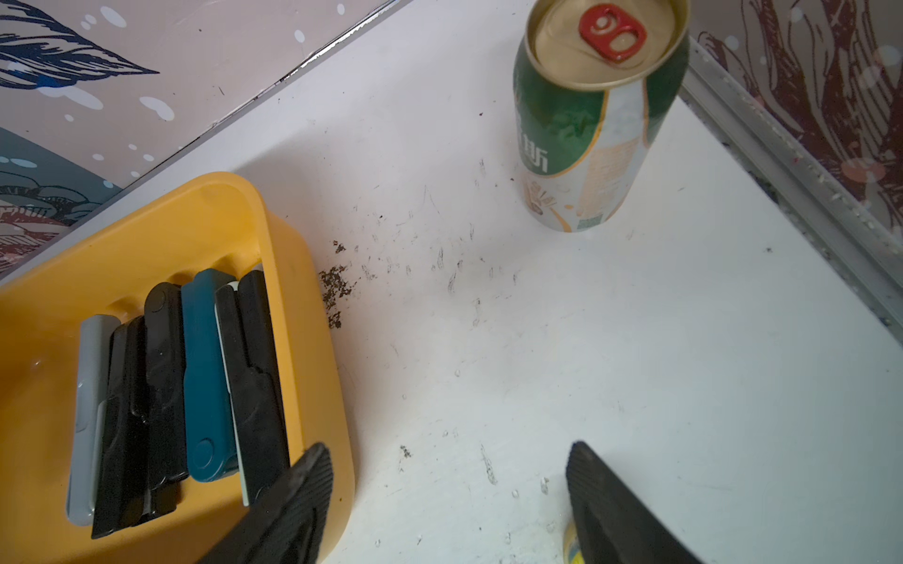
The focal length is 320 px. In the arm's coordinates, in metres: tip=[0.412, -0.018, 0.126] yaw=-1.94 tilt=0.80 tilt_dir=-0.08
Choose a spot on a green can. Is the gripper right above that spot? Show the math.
Green can: pixel (596, 122)
Where the gripper would land: (501, 420)
Offset right in the image: about 0.052 m
Offset up in the image: about 0.106 m
Image right, in the arm's axes = (cos(yaw), sin(yaw)) = (cos(-1.94), sin(-1.94)) = (-0.361, -0.933)
Image up, in the arm's axes = (-sin(yaw), cos(yaw)) = (0.933, -0.361)
Move = offset right * image right + offset up * image up = 0.052 * (-0.361, -0.933) + 0.106 * (0.933, -0.361) = (0.080, -0.087) m
New position = tip + move = (0.412, -0.018) + (0.080, -0.087) = (0.492, -0.105) m
Length of the move = sqrt(0.080^2 + (-0.087)^2) = 0.118 m
Lined up (within 0.02 m)? 0.118 >= 0.02, so no
